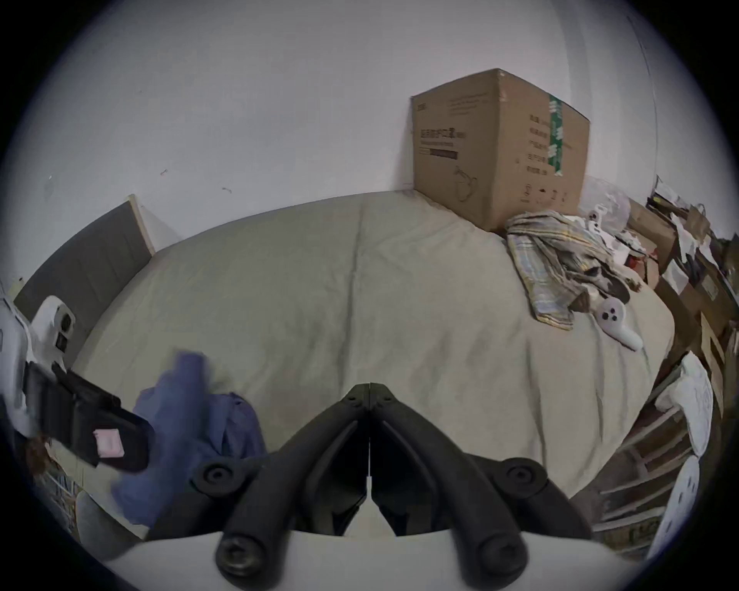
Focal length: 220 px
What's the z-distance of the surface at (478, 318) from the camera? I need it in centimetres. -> 31.3 centimeters.
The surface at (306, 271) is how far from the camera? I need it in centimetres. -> 45.0 centimeters.
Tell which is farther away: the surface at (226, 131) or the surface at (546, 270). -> The surface at (226, 131).
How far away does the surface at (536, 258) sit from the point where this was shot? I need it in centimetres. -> 40.2 centimeters.
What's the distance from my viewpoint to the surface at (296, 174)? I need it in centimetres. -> 87.9 centimeters.
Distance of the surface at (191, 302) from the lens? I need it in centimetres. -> 39.9 centimeters.
